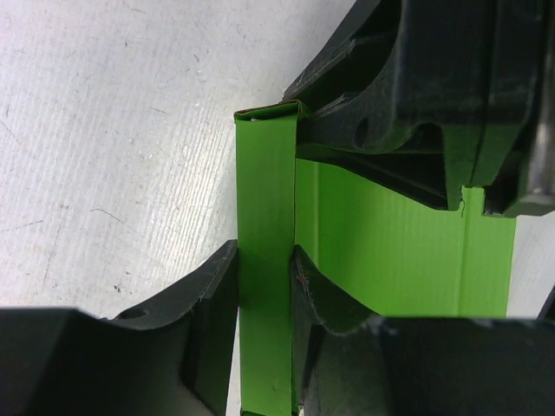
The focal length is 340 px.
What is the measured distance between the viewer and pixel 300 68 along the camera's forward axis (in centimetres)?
19.3

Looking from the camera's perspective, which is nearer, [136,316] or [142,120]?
[136,316]

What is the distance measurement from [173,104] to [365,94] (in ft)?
0.439

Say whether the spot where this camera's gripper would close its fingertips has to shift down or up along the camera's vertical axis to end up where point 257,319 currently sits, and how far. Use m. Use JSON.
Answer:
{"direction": "down", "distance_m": 0.026}

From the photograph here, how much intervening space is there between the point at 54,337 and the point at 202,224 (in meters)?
0.175

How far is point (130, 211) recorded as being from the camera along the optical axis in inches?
7.91

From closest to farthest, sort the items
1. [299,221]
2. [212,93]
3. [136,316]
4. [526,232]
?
[136,316], [299,221], [212,93], [526,232]

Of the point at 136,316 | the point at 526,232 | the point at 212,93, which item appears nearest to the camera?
the point at 136,316

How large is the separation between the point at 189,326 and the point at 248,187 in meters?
0.067

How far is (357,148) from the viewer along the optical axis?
0.302 ft

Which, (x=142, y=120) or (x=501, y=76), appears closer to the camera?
(x=501, y=76)

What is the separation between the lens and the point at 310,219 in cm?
17.7

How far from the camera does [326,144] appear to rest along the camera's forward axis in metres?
0.112

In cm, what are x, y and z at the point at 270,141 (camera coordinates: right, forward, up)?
(-0.2, 11.9, 2.4)

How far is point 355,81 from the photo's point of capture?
0.407ft

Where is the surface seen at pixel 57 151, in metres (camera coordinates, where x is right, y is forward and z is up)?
(-0.124, 0.192, 0.035)

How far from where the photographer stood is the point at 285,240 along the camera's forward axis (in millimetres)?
126

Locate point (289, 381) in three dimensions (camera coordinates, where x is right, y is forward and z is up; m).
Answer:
(0.006, 0.139, -0.070)

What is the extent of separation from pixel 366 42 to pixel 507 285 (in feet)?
0.565

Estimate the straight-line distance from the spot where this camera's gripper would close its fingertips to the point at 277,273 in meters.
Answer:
0.022

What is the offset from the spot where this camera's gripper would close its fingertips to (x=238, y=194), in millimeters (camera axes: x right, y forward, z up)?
(-9, -23, 24)

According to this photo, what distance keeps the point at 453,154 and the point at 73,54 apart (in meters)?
0.201

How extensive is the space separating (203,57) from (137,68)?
37mm

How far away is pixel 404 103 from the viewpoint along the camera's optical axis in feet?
0.174

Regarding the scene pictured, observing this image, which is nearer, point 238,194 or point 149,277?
point 238,194

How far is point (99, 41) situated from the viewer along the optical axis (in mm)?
183

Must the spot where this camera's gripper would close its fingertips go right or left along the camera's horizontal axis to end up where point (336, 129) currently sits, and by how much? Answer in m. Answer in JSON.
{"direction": "right", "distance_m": 0.024}
